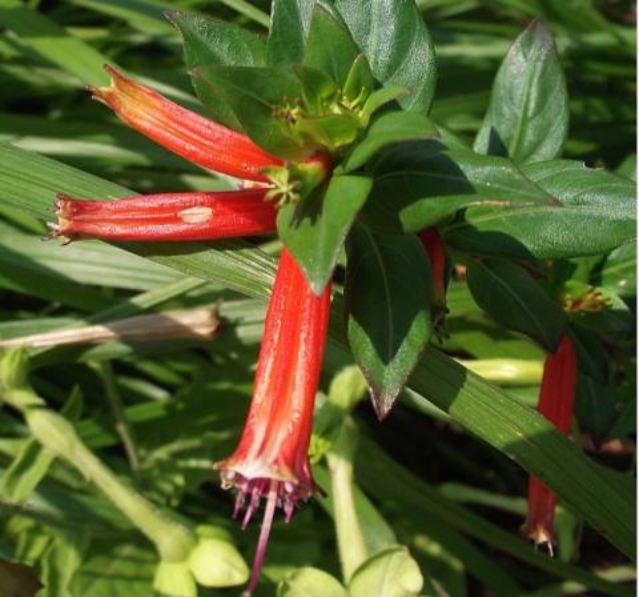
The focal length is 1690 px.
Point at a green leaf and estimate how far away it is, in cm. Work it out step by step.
Location: (442, 185)
Edges: (373, 191), (547, 193)
Size in pixels = √((547 − 373)² + (193 − 191)²) = 174 px
True size ≈ 1.9 cm
Depth = focal length × true size / size in pixels = 1690 × 1.9 / 174 = 18.5 cm
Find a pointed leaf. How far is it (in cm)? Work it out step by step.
Location: (386, 309)
Edges: (385, 236), (388, 412)
Size in pixels = √((388 − 385)² + (412 − 236)²) = 176 px
True size ≈ 2.0 cm
Depth = focal length × true size / size in pixels = 1690 × 2.0 / 176 = 19.2 cm
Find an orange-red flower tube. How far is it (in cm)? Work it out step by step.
Location: (167, 216)
Edges: (49, 224), (276, 213)
Size in pixels = √((276 − 49)² + (224 − 213)²) = 227 px
True size ≈ 2.6 cm
Depth = focal length × true size / size in pixels = 1690 × 2.6 / 227 = 19.4 cm
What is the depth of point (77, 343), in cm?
26.3
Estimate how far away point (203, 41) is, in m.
0.20
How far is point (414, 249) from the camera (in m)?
0.20
